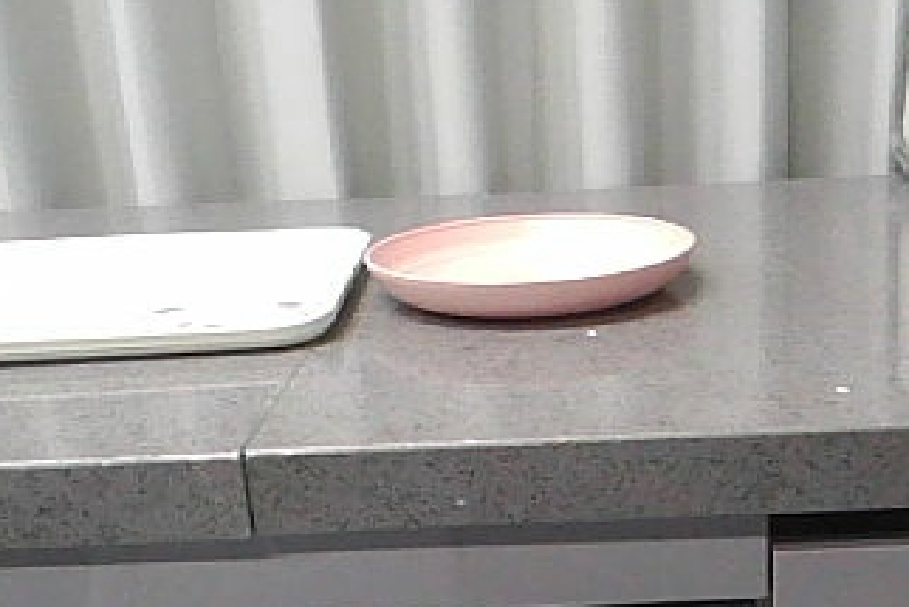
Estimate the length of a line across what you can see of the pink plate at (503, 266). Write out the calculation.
Real size ~ 17.4 cm
Opposite edges: (374, 274), (687, 257)
Size in pixels = sqrt((687 - 374)**2 + (274 - 257)**2) = 313 px
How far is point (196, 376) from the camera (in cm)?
69.8
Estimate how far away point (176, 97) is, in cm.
117.1
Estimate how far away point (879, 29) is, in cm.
117.4
